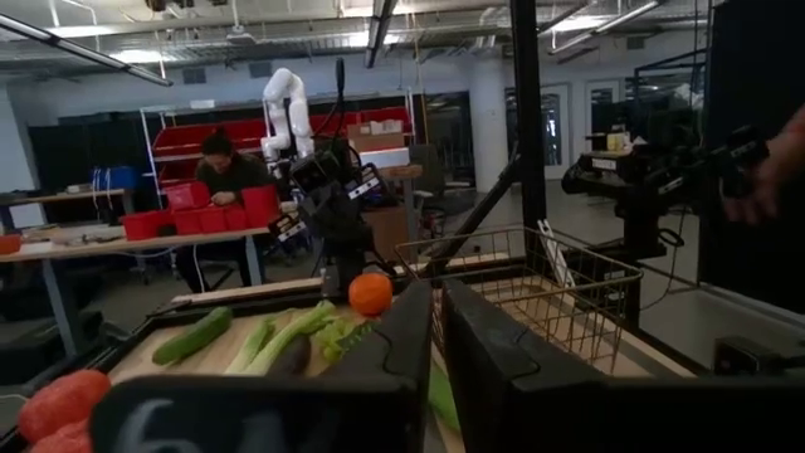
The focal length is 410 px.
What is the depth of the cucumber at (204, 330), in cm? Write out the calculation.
Actual size ≈ 14.9 cm
Edge pixels: (156, 364), (231, 312)
Size in pixels = √((231 − 156)² + (364 − 312)²) = 91 px
Distance = focal length × actual size / size in pixels = 410 × 14.9 / 91 = 67.1 cm
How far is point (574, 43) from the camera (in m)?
5.263
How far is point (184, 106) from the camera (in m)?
4.958
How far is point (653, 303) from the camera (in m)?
2.520
